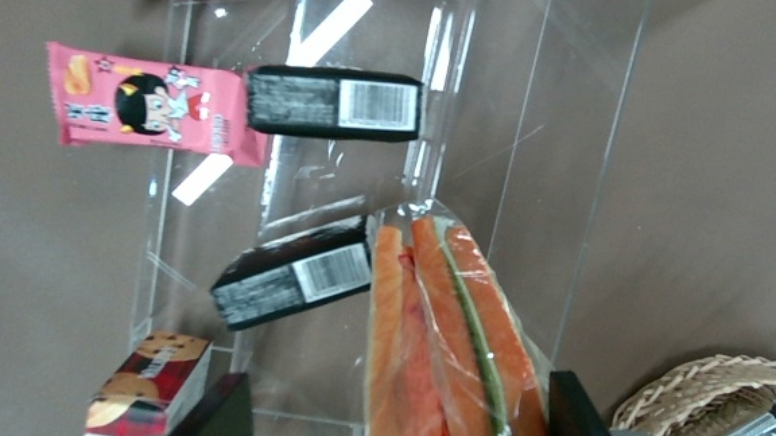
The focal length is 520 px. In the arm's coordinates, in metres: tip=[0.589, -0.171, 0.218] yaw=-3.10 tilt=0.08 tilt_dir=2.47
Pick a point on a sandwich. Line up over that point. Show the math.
Sandwich: at (453, 374)
Going straight down, the gripper lands at: (404, 378)
Gap right in the picture ~ 0.014 m
Gap up in the picture ~ 0.003 m
Picture right, in the arm's axes = (cos(yaw), sin(yaw)) = (cos(-3.10), sin(-3.10)) = (-0.999, -0.042)
Picture up, in the arm's axes = (-sin(yaw), cos(yaw)) = (0.042, -0.999)
Move = gap right * picture right + gap up * picture up = 0.014 * (-0.999, -0.042) + 0.003 * (0.042, -0.999) = (-0.014, -0.004) m
Target = tip + move = (0.589, -0.171) + (-0.014, -0.004) = (0.575, -0.175) m
Distance to move = sqrt((-0.014)**2 + (-0.004)**2) = 0.015 m
Lined up to begin with (within 0.02 m)? 0.015 < 0.02, so yes
